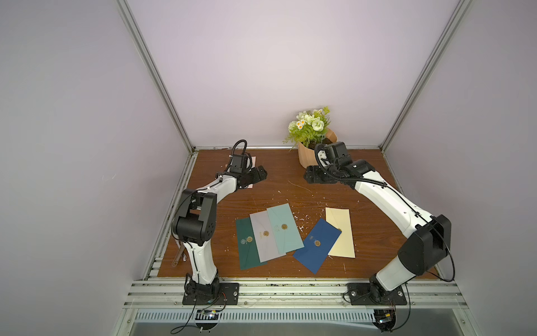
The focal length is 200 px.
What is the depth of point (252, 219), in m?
0.938
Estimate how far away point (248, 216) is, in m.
0.948
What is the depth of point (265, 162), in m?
1.169
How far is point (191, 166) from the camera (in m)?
1.186
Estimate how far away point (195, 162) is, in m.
1.185
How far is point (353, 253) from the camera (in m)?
0.839
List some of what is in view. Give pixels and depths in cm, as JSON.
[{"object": "mint green envelope", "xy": [287, 228], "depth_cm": 91.1}, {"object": "artificial green flower plant", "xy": [312, 135], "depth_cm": 89.1}, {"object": "navy blue envelope", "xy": [318, 243], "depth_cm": 86.5}, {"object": "dark green envelope", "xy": [249, 258], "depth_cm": 83.7}, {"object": "aluminium rail frame front", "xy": [294, 291], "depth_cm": 76.2}, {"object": "cream yellow envelope", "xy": [344, 246], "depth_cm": 85.8}]
